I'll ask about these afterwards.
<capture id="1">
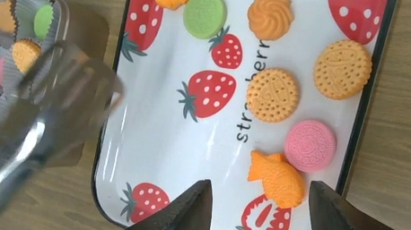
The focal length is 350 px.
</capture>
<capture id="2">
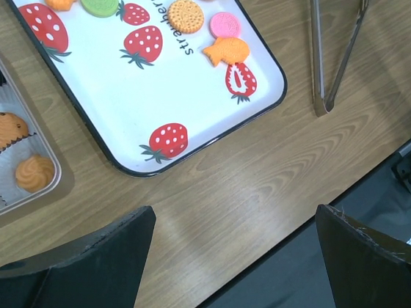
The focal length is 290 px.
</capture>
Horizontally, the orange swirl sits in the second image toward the left.
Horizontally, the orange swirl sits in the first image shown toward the right.
